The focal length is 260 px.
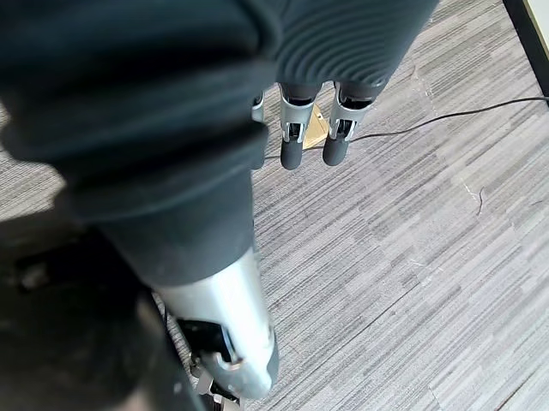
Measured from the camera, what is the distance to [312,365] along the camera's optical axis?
745 millimetres

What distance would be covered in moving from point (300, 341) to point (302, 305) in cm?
10.2

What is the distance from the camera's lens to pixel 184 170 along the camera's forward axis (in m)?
0.082

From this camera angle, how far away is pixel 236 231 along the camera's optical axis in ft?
0.361

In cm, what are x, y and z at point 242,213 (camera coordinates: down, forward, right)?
(-0.1, 10.8, -1.1)

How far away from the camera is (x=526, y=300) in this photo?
0.908 metres

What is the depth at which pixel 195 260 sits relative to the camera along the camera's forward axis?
0.352 feet

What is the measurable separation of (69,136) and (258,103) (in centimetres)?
15.1

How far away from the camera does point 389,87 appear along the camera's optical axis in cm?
80.6

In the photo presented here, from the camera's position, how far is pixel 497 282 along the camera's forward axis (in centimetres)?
88.1

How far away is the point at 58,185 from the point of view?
59.6 cm

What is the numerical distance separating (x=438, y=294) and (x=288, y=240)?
53.4 centimetres

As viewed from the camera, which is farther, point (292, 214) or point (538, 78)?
point (538, 78)

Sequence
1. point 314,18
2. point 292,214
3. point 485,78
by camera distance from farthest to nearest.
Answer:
point 485,78 → point 292,214 → point 314,18

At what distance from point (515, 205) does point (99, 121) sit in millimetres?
1241

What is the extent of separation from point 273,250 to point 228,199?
2.092 feet

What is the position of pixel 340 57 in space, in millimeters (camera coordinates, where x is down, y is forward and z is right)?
(-45, 73, 21)

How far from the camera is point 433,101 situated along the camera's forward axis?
0.839 meters

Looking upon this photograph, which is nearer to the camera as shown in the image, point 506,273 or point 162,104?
point 162,104

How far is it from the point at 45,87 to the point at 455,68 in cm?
114.7

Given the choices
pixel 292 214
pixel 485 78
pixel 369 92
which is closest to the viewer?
pixel 369 92

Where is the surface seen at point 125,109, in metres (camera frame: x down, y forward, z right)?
(-0.028, 0.068, -0.037)

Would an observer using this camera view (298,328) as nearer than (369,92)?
No
